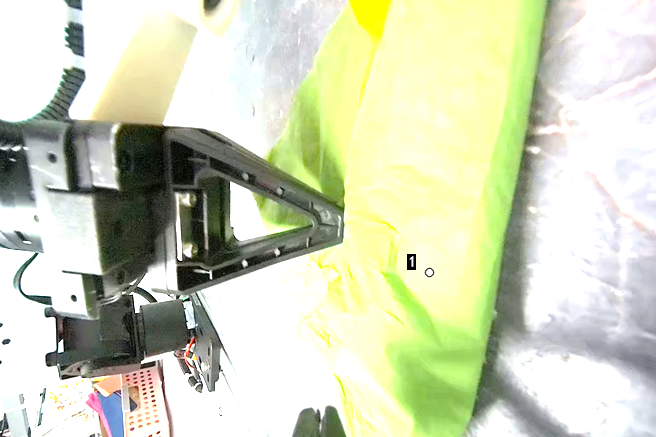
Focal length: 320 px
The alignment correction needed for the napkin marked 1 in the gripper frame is 1.4in right and 1.4in up.
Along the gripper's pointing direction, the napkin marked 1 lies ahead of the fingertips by 0.9in.
